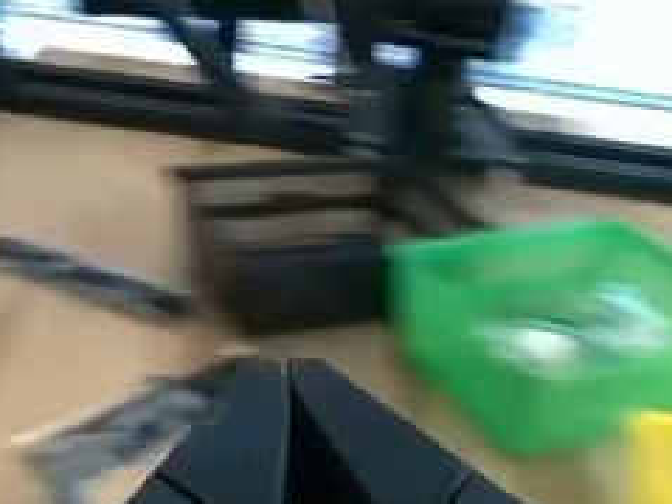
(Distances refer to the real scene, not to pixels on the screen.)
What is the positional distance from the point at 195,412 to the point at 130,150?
30.5 cm

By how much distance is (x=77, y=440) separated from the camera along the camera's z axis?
0.37 m

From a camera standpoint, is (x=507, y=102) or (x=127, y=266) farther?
(x=507, y=102)

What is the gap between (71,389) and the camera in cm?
40.3

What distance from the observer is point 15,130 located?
0.66m

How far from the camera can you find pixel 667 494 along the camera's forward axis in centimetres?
33.2

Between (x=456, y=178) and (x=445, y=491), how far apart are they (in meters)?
0.63

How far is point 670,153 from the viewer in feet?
2.54

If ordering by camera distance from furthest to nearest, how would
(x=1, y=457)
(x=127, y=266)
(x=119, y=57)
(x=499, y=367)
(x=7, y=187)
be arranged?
(x=119, y=57), (x=7, y=187), (x=127, y=266), (x=499, y=367), (x=1, y=457)

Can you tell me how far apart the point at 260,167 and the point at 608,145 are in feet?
1.18

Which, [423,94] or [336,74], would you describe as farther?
[336,74]

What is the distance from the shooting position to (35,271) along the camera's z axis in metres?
0.49

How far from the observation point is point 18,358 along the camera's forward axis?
0.42 meters

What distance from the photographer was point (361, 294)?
1.590ft

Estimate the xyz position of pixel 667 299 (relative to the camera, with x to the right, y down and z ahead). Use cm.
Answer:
(17.0, 2.5, 50.6)

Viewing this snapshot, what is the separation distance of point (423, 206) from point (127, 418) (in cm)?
24.0

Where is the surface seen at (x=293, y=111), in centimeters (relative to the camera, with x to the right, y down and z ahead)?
(-3.5, -11.0, 72.0)

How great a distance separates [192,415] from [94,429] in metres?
0.04

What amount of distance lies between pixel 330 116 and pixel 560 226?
261 mm

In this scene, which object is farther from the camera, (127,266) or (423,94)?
(423,94)

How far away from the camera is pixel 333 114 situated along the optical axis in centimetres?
73.4

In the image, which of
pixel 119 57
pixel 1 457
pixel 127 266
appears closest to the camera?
pixel 1 457

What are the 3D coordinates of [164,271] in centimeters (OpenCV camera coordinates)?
(-9.8, 1.1, 51.2)
